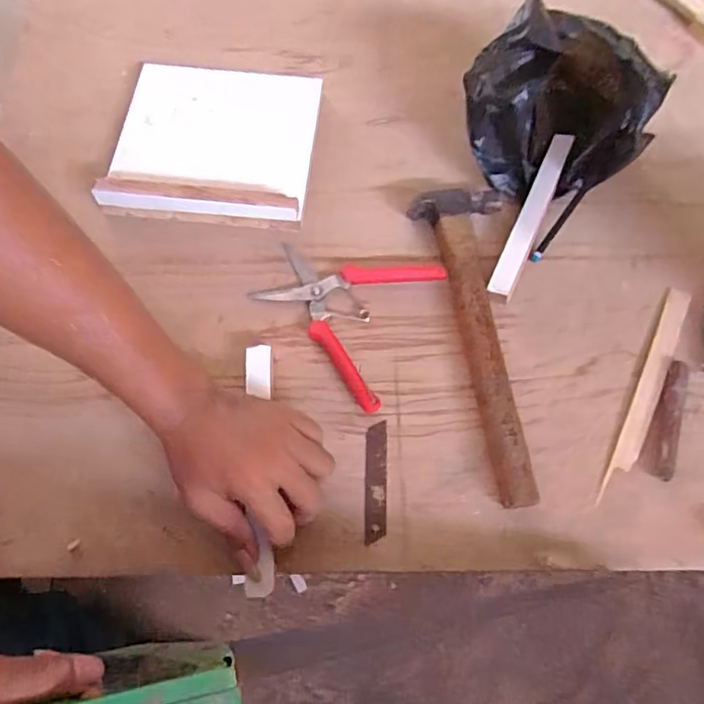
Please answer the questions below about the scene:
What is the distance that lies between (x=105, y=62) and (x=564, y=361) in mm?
596

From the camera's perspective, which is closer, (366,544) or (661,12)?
(366,544)

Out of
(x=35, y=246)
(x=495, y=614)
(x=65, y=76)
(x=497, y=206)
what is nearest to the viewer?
(x=35, y=246)

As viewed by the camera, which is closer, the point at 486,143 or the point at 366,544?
the point at 366,544

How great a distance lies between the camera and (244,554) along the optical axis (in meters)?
0.417

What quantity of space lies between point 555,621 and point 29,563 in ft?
3.200

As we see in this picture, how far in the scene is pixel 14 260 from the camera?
0.336m

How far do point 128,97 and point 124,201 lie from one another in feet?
0.557

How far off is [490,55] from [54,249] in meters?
0.401

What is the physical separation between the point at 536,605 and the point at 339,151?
0.943 meters

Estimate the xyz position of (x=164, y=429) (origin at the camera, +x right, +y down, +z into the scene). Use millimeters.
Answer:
(-136, 56, 407)

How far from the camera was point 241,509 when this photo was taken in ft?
1.373

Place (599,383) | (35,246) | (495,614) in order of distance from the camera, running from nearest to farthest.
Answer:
(35,246) < (599,383) < (495,614)

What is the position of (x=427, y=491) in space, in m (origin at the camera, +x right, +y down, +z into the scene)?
(0.063, 0.116, 0.468)

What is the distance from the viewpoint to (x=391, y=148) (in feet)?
1.968

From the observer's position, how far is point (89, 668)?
0.996 feet

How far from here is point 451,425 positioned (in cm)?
49.1

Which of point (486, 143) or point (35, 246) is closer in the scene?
point (35, 246)

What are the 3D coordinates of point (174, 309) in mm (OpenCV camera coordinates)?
(-167, -40, 528)

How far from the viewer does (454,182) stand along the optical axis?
0.582m

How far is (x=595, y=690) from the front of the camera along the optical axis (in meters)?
1.023

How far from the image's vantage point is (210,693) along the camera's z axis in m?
0.299

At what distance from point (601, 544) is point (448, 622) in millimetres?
749
